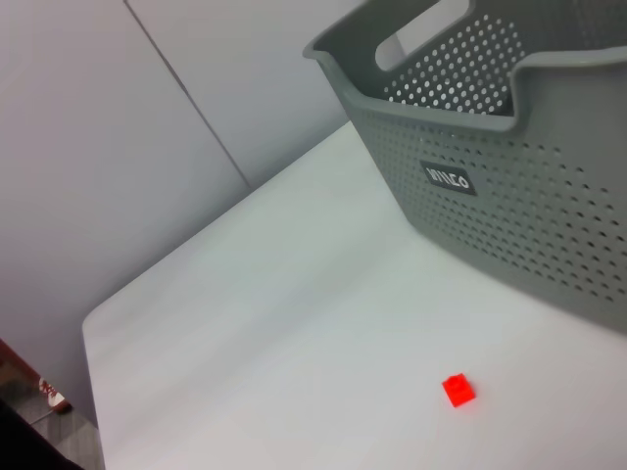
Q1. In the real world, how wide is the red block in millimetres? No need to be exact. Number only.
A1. 17

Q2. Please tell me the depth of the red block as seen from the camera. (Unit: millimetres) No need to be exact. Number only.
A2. 389

